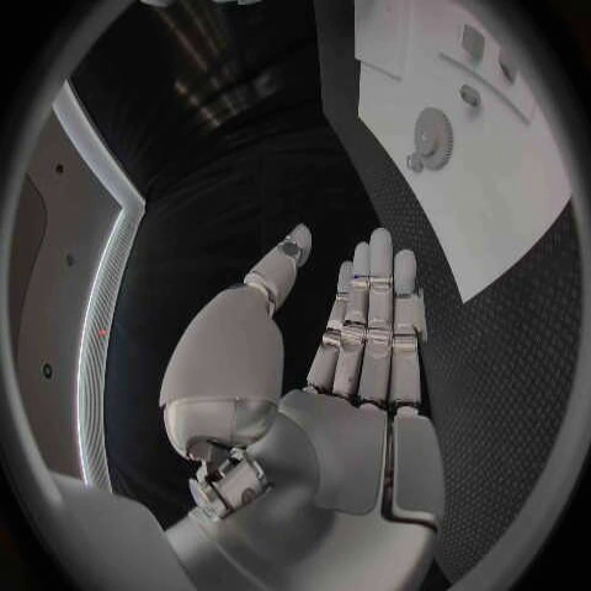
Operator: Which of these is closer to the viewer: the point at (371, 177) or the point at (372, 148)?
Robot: point at (372, 148)
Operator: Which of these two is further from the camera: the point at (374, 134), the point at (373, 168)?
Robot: point at (373, 168)
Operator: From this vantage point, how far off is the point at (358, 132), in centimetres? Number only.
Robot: 30
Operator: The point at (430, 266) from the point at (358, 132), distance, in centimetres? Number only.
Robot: 29
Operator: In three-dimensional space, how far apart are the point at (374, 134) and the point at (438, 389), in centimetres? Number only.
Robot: 37
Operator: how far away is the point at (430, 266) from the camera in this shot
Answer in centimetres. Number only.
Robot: 19
